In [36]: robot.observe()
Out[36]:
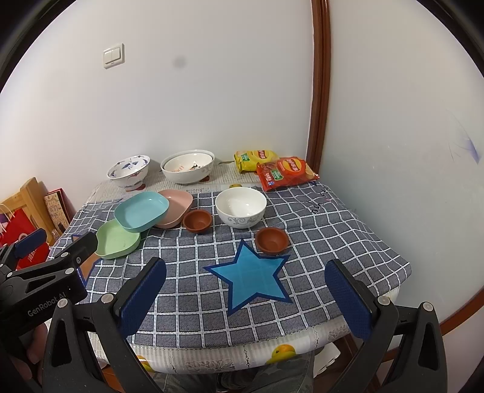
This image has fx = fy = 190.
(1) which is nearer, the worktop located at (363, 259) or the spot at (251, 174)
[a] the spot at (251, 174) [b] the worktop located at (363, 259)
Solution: b
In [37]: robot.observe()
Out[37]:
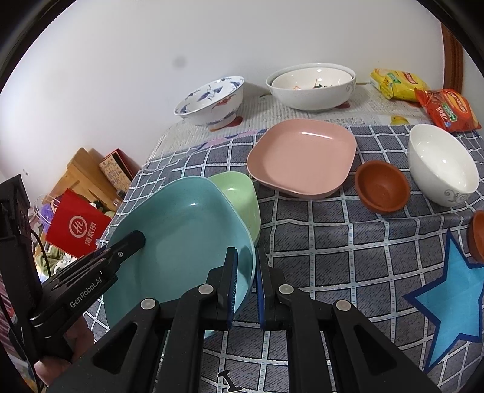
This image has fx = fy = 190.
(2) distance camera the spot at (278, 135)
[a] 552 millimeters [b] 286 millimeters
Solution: b
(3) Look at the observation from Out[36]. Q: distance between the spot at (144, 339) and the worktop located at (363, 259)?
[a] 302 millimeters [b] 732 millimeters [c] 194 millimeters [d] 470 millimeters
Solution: d
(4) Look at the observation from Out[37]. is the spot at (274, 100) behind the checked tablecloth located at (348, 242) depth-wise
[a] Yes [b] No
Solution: a
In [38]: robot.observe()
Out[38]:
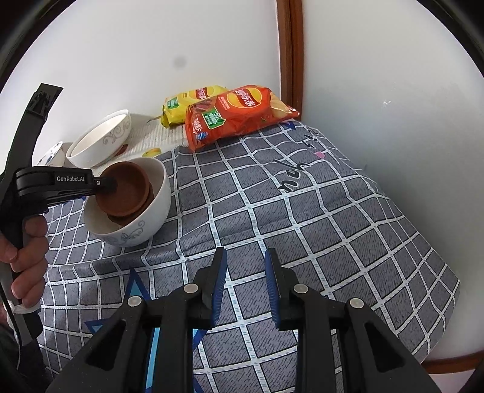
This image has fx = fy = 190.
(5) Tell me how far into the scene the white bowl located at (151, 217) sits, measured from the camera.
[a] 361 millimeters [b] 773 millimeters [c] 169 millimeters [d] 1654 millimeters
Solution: c
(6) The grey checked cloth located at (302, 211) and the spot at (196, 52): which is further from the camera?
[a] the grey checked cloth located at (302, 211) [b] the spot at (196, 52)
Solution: b
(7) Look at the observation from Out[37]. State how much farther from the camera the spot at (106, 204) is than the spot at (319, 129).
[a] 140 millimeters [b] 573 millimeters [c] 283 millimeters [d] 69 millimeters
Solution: b
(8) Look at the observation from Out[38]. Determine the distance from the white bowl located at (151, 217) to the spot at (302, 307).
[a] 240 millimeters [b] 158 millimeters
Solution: b
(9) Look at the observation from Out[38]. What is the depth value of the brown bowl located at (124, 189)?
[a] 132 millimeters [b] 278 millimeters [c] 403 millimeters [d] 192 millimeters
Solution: d
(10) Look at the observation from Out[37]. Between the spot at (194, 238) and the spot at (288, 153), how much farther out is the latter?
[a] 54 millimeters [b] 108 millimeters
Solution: b
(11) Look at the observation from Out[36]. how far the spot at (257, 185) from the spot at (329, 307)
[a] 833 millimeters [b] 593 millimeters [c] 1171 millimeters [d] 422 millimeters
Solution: d
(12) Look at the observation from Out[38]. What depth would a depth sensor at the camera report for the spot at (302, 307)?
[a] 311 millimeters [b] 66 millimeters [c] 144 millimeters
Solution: b
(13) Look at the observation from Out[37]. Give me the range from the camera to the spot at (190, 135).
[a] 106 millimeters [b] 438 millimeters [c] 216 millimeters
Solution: b
